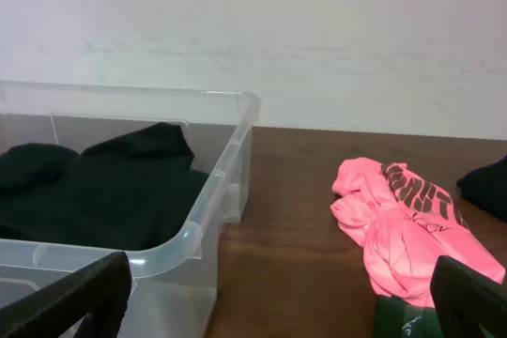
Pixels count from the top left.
Only counting the approach direction, the pink garment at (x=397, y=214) is forward of the fingertip plane by 8.1 inches.
The approach depth from the fingertips to the container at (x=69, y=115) is about 12.5 inches.
The side-to-side move that centers the gripper on the pink garment is 4.9 inches right.
In the left-right direction, the container is displaced from the claw by 11.1 inches left.
